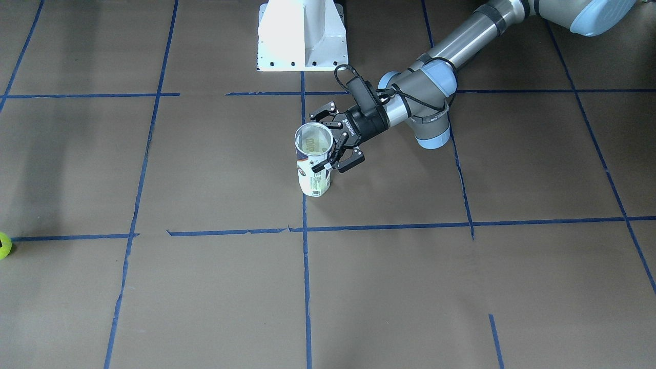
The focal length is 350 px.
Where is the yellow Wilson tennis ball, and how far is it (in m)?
(310, 143), 0.765 m
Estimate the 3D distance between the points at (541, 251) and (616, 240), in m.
0.193
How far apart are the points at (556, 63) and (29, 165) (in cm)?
148.1
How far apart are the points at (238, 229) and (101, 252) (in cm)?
30.0
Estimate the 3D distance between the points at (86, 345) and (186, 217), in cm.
31.6
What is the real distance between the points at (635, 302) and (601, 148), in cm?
40.4
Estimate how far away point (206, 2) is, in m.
1.124
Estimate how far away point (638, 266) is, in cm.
83.3
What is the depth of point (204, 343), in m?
0.726
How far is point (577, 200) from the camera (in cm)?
89.1
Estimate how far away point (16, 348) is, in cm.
70.6
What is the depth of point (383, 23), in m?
1.122
